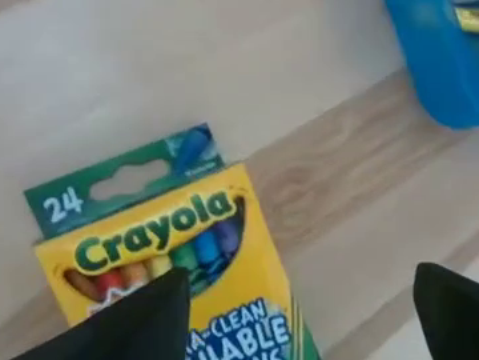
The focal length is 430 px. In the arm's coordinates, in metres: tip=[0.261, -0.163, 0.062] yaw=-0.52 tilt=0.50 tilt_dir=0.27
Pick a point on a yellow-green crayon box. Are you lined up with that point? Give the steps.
Yellow-green crayon box: at (217, 323)
Where the gripper would land: (246, 264)
Offset right in the picture ≈ -0.011 m
Offset up in the picture ≈ -0.019 m
Picture right, in the arm's axes = (cos(yaw), sin(yaw)) = (cos(-0.52), sin(-0.52)) = (0.868, -0.497)
Picture up, in the arm's axes = (-sin(yaw), cos(yaw)) = (0.497, 0.868)
Move = offset right × picture right + offset up × picture up = -0.011 × (0.868, -0.497) + (-0.019) × (0.497, 0.868) = (-0.019, -0.011) m
Target = tip + move = (0.261, -0.163) + (-0.019, -0.011) = (0.242, -0.174) m
Distance to move = √((-0.019)² + (-0.011)²) = 0.022 m
Lined up (within 0.02 m)? 0.022 ≥ 0.02, so no
